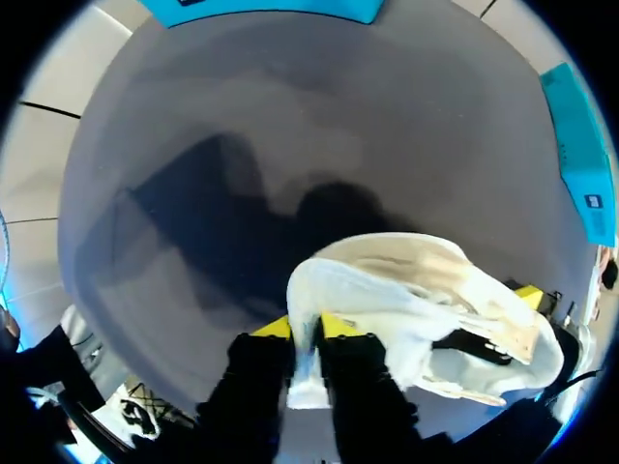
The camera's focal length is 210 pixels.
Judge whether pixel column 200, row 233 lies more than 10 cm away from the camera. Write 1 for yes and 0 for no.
1
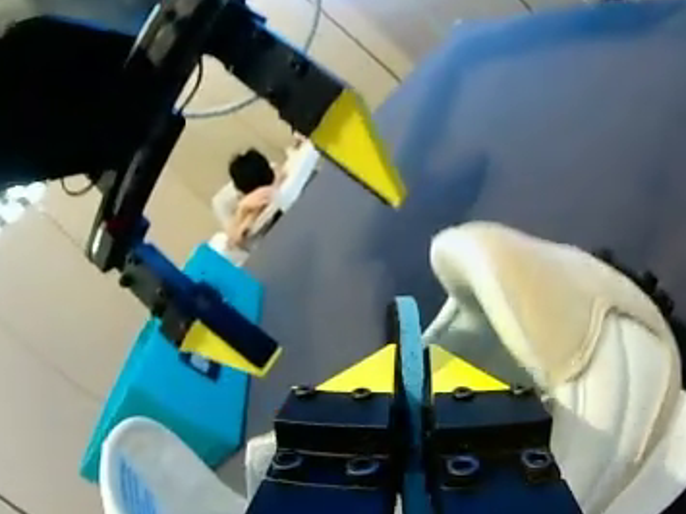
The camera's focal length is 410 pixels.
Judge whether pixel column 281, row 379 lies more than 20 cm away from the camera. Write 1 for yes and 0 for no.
1
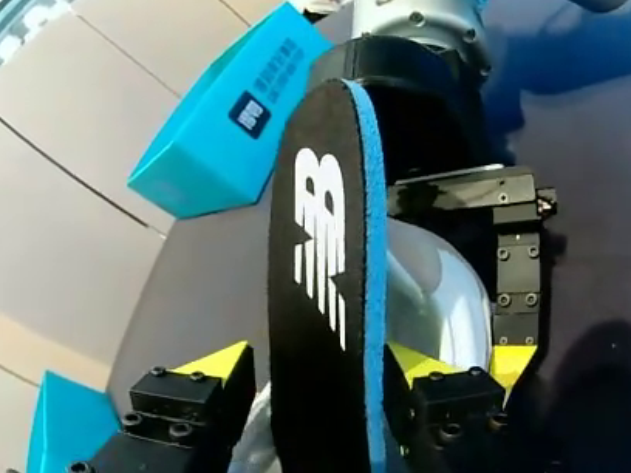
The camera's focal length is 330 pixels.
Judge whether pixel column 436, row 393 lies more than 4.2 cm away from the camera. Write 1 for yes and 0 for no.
1
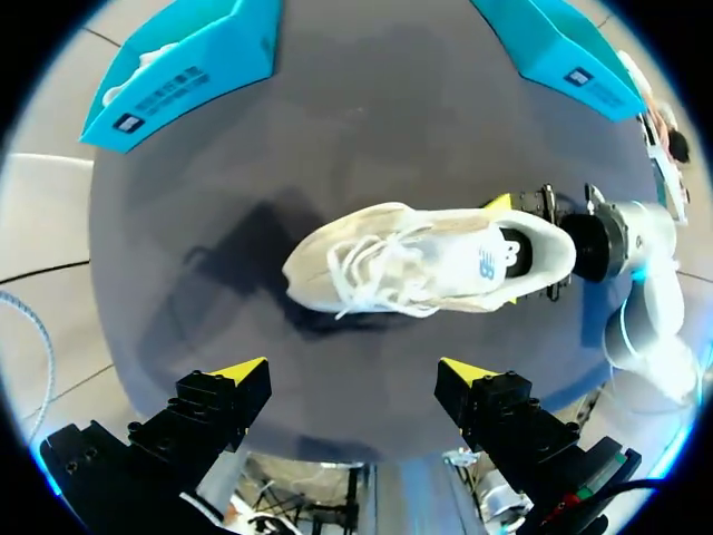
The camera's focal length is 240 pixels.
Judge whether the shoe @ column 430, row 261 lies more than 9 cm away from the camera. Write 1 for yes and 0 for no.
1
